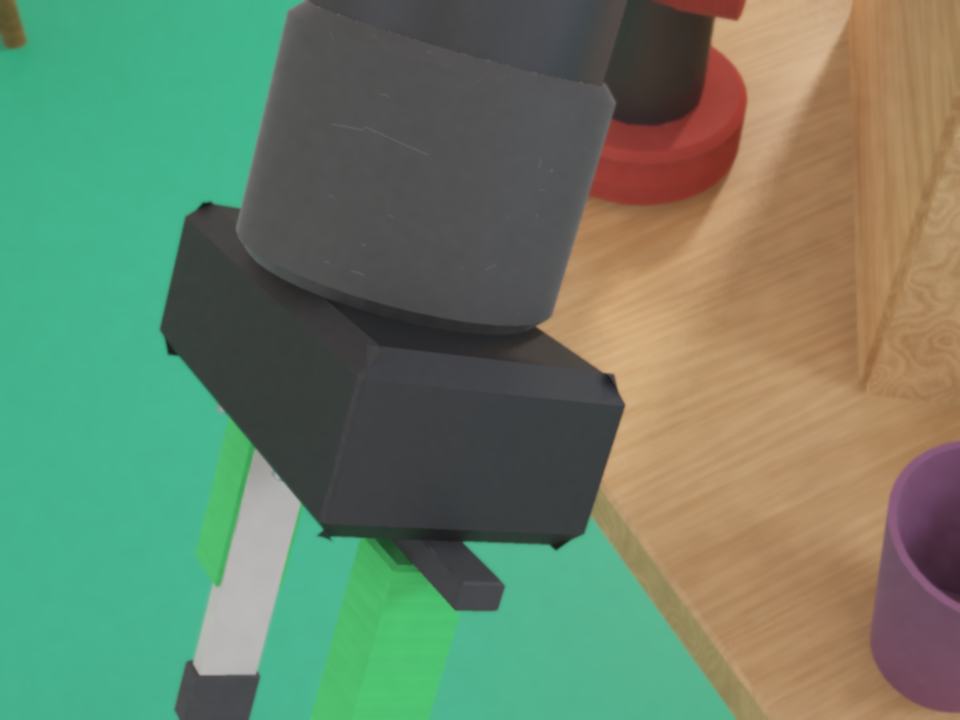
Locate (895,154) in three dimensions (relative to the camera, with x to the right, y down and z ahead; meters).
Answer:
(0.175, -0.086, 0.610)

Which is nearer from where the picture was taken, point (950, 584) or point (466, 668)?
point (950, 584)

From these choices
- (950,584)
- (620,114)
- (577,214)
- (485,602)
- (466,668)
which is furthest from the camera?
(466,668)

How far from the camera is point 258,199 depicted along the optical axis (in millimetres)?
280

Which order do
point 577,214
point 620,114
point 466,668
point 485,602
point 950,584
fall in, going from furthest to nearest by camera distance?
1. point 466,668
2. point 620,114
3. point 950,584
4. point 577,214
5. point 485,602

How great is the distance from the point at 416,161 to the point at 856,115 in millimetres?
518

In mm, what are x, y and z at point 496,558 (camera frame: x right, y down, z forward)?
(15, 176, 1290)

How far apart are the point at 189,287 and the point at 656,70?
0.391 m

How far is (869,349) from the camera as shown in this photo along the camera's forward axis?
619mm

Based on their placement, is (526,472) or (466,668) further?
(466,668)

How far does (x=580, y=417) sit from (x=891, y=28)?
44.8cm

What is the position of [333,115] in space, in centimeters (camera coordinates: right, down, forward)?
(-2.7, -4.5, 26.5)

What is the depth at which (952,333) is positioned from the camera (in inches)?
23.42

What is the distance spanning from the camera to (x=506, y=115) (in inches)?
10.29

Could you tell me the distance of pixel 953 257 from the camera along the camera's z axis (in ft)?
1.845

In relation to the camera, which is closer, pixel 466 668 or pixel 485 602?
pixel 485 602

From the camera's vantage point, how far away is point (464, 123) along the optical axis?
0.260 metres

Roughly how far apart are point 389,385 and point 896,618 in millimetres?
316

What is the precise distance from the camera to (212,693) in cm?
35.2

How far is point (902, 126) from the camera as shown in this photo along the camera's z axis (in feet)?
1.974

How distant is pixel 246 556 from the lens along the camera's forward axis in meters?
0.344

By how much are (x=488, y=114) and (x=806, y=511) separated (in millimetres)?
373

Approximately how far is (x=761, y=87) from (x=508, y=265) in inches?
20.64
